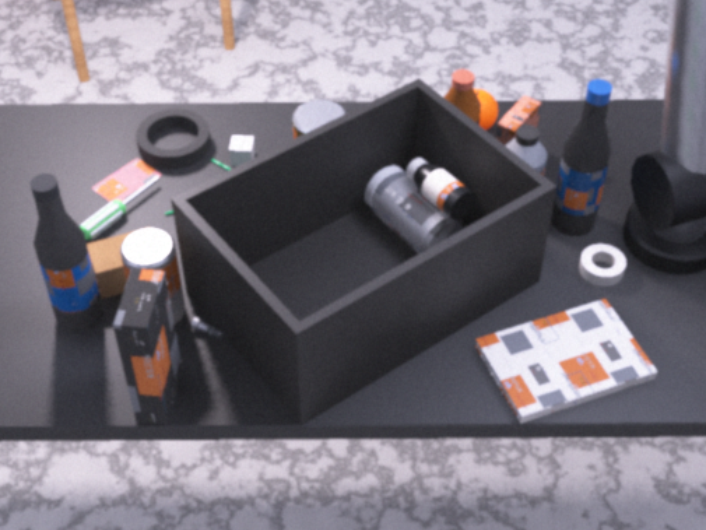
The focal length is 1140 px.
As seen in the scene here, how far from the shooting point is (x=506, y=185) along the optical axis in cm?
143.6

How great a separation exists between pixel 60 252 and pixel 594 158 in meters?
0.668

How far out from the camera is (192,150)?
1.636m

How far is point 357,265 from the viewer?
151.3cm

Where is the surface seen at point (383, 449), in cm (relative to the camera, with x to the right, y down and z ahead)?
(5.7, 34.4, 212.6)

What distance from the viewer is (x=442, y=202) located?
1454 millimetres

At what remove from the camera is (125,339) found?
1.231 meters

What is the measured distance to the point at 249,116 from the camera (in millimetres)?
1724

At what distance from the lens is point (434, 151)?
1542mm

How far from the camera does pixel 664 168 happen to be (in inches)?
55.66

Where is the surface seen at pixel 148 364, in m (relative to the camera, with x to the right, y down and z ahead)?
(-0.225, 0.110, 1.259)

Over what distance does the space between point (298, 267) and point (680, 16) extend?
56.5 centimetres

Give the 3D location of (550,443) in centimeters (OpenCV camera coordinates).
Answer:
(36.8, 33.4, 213.5)

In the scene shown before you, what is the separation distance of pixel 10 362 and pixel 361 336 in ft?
1.462

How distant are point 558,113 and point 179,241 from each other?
2.115ft

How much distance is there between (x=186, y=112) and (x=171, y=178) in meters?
0.120

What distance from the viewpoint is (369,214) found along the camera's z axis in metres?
1.577
